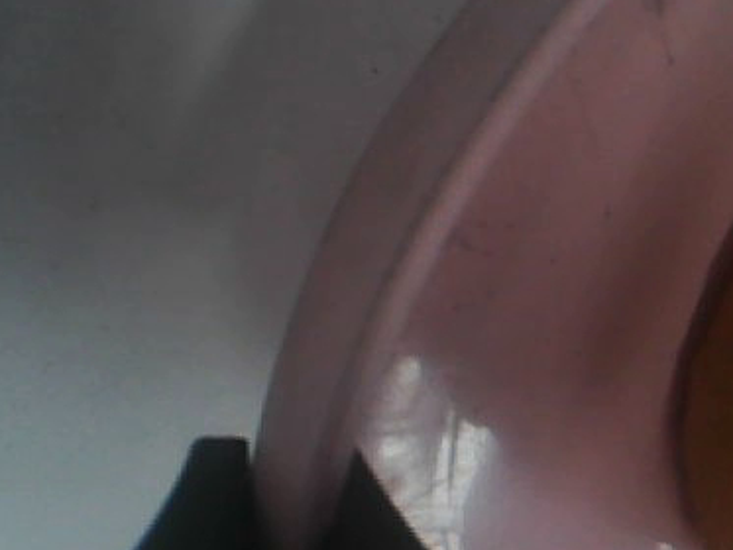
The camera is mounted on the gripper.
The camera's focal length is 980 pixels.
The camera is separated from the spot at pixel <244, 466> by 11 cm.
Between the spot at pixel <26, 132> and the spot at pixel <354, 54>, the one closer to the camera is the spot at pixel <26, 132>.
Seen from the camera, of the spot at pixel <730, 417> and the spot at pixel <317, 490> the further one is the spot at pixel <730, 417>.
